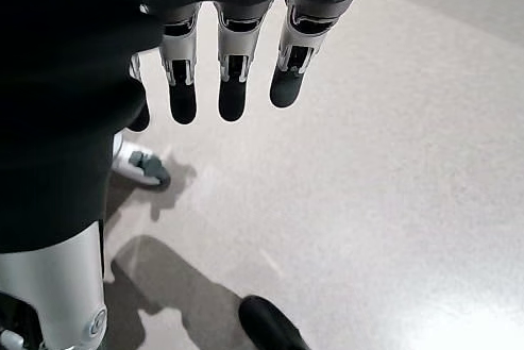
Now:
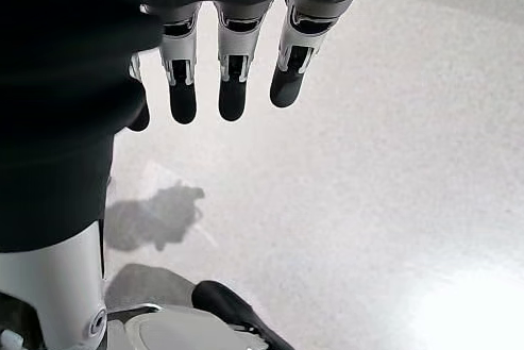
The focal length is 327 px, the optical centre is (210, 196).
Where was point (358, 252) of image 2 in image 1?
[414, 295]
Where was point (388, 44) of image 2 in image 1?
[477, 84]
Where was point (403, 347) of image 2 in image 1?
out of view
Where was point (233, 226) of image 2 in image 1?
[286, 244]
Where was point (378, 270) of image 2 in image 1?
[432, 316]
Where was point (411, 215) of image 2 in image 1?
[475, 267]
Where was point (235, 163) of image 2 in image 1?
[296, 181]
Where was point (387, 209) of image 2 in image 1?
[451, 256]
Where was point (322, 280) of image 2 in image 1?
[373, 315]
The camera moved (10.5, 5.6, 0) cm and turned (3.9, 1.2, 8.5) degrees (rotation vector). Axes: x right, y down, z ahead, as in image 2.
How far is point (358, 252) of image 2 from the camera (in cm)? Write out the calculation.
Match in image 1: (414, 295)
Lens distortion: small
Corrected for the turn = (414, 295) rotated by (-3.9, -1.2, -8.5) degrees = (423, 287)
Parallax in x = 423 − 358 = 65 px
Pixels from centre = 423 − 210 = 213 px
Depth = (focal length × move right − pixels from centre × move ahead) ÷ parallax = (327 × 10.5 − 213 × 0) ÷ 65 = (3433.5 − 0) ÷ 65 = 3433.5 ÷ 65 = 52.8 cm
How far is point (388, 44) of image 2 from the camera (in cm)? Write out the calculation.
Match in image 1: (477, 84)
Lens distortion: small
Corrected for the turn = (477, 84) rotated by (-3.9, -1.2, -8.5) degrees = (443, 74)
Parallax in x = 443 − 388 = 55 px
Pixels from centre = 443 − 210 = 233 px
Depth = (focal length × move right − pixels from centre × move ahead) ÷ parallax = (327 × 10.5 − 233 × 0) ÷ 55 = (3433.5 − 0) ÷ 55 = 3433.5 ÷ 55 = 62.4 cm
